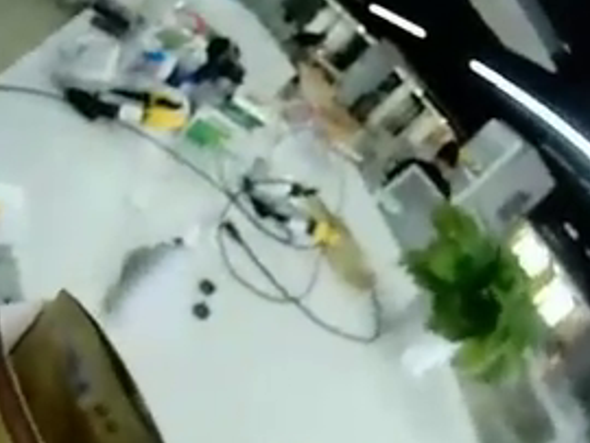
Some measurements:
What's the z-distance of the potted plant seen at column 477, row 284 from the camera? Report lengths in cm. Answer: 77.9 cm
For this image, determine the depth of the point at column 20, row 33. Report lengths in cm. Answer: 247.9 cm
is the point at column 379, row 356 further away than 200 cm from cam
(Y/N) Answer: N
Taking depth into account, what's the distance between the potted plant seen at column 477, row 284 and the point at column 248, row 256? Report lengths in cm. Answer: 41.1 cm
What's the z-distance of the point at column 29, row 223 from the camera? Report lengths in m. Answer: 0.394 m
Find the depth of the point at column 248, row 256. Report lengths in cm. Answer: 70.1 cm
